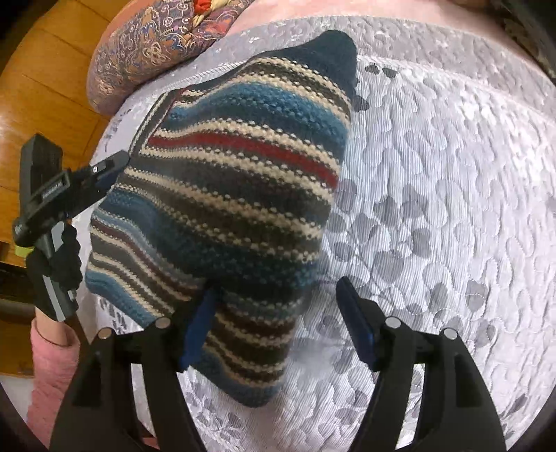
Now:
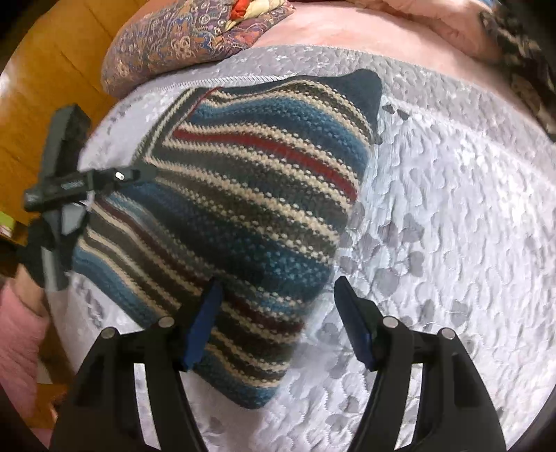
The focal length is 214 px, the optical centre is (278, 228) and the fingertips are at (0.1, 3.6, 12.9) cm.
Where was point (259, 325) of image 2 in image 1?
[242, 330]
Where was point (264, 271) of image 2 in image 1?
[246, 281]
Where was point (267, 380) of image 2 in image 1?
[263, 381]
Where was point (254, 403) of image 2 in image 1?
[255, 402]
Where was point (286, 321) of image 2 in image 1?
[269, 325]
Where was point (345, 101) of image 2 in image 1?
[307, 71]
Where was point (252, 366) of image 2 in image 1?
[245, 369]
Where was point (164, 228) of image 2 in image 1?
[148, 242]
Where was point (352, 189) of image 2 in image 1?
[328, 171]
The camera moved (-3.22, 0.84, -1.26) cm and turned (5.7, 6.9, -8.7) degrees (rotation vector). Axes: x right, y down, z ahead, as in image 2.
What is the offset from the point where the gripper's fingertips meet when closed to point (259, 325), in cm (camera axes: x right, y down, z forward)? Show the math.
Same point in image 1: (242, 330)
Lens distortion: small
Corrected for the turn = (242, 330) rotated by (-5.7, -6.9, 8.7) degrees = (194, 352)
Parallax in x = 194 − 259 = -65 px
Pixels from centre = 194 − 278 = -84 px
Depth = (focal length × move right − pixels from centre × move ahead) / parallax = (214 × (-3.22) − (-84) × (-1.26)) / (-65) = (-689.08 − 105.84) / (-65) = -794.92 / (-65) = 12.2 cm
Right of the camera ≈ -1.2 cm
Down from the camera ≈ 6.0 cm
Offset = (right, down, depth) − fingertips = (-1.2, 6.0, 12.2) − (0.1, 3.6, 12.9) = (-1.3, 2.4, -0.7) cm
Is that point where the fingertips would close? no
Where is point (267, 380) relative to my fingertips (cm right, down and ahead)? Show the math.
Same point in image 1: (263, 381)
Lens distortion: too large to triangulate
Depth by eye ≈ 11.5 cm
Right of the camera ≈ -0.8 cm
Down from the camera ≈ 10.0 cm
Offset = (right, down, depth) − fingertips = (-0.8, 10.0, 11.5) − (0.1, 3.6, 12.9) = (-0.9, 6.4, -1.4) cm
Is that point where the fingertips would close? no
